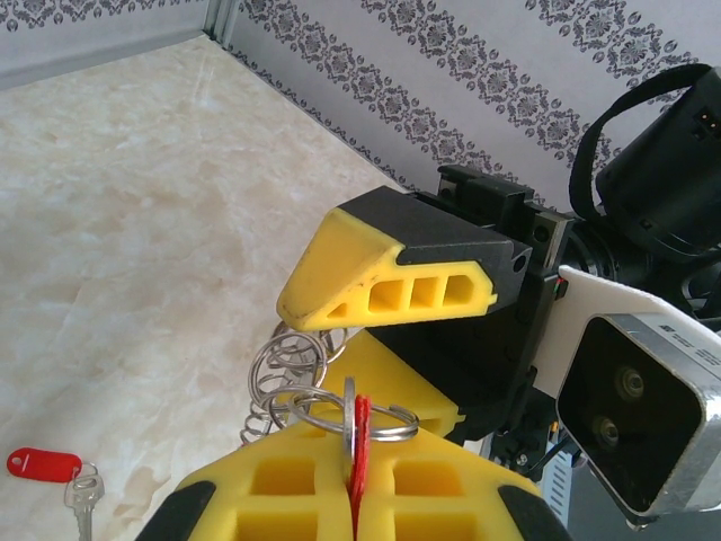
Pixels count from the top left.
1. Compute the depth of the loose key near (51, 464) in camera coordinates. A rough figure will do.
around 33 centimeters
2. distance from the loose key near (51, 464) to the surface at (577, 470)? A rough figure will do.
around 58 centimeters
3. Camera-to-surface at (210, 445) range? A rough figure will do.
around 39 centimeters
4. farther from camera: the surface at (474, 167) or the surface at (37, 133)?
the surface at (474, 167)
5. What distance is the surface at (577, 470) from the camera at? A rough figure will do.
around 57 centimeters
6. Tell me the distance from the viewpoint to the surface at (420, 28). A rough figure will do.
around 69 centimeters
